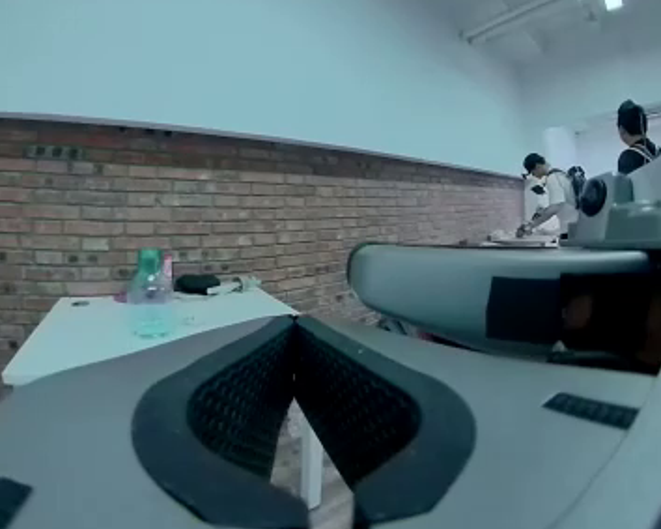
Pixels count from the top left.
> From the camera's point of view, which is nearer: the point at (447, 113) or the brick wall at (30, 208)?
brick wall at (30, 208)
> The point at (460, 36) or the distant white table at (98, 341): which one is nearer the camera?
distant white table at (98, 341)
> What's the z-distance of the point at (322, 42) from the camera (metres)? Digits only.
1.20
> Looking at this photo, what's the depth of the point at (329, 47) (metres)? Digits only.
1.24
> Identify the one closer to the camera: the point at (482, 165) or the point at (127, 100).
point at (127, 100)
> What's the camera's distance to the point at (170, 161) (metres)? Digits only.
1.01
